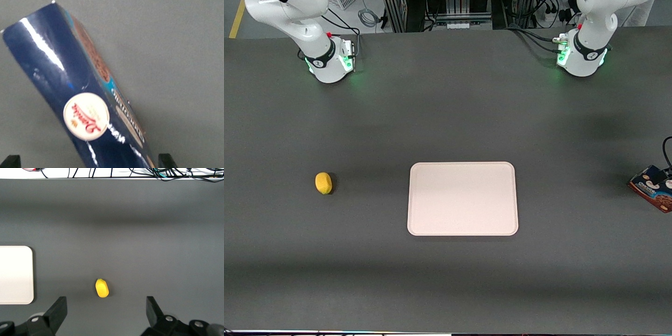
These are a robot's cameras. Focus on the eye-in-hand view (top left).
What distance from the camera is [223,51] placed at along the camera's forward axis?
0.277 metres

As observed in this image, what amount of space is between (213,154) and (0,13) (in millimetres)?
302

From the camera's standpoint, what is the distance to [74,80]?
15.7 centimetres

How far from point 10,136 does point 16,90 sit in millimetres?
57

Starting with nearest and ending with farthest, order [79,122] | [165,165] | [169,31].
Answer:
[165,165], [79,122], [169,31]

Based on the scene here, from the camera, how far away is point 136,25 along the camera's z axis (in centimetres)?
26.9

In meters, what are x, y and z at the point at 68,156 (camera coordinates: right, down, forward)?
(-0.054, 0.089, 0.288)

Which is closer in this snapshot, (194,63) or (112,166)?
(112,166)

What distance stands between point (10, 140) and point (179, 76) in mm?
217

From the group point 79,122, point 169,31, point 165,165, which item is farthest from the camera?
point 169,31

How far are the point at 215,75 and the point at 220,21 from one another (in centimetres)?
6.2

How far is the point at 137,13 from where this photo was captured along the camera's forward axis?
26.8cm

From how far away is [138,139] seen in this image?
19.8cm

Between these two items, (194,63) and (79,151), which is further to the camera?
(194,63)

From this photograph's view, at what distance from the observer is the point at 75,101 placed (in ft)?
0.518

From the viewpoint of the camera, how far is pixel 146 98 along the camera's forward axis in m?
0.281

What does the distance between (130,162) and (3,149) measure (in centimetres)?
18.8

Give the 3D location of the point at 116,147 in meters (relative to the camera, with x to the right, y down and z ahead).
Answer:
(0.003, 0.044, 0.165)

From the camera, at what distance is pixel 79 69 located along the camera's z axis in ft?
0.521

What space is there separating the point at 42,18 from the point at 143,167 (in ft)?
0.407

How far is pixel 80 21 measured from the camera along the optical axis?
10.41 inches

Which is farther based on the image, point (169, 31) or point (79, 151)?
point (169, 31)

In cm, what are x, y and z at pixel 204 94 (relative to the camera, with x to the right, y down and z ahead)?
(11.0, 1.2, 28.3)
